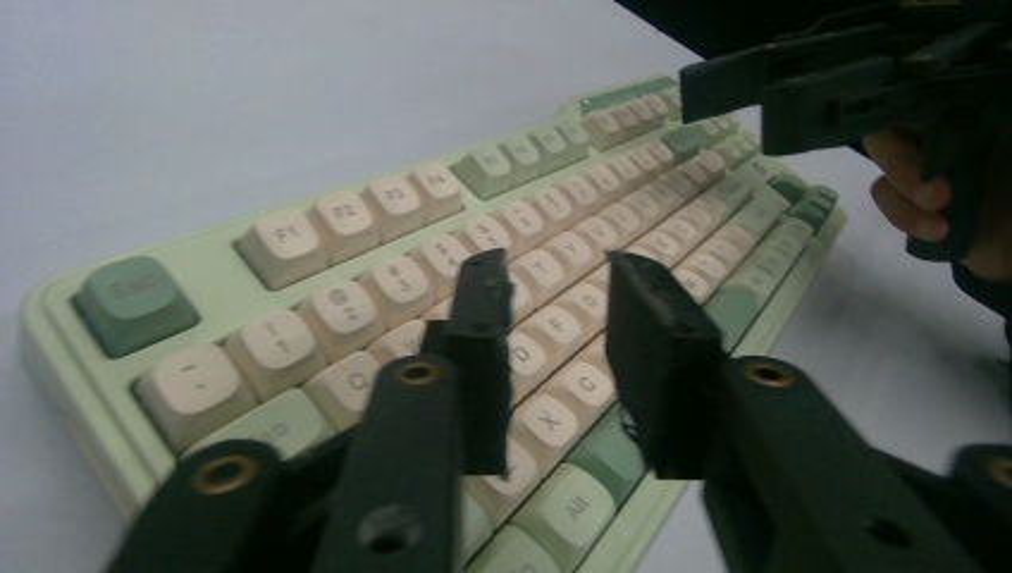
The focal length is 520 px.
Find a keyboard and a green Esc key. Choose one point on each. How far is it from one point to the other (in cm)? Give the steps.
Keyboard: at (213, 340), depth ≈ 12.3 cm
Green Esc key: at (132, 304), depth ≈ 11.2 cm
Difference in the image plane ≈ 1.5 cm
Depth difference = 12.3 - 11.2 = 1.1 cm
Total distance = √(difference in the image plane² + depth difference²) = √(1.5² + 1.1²) = 1.9 cm
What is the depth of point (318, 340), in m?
0.129
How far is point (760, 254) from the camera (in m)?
0.236
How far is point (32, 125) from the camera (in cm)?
18.6
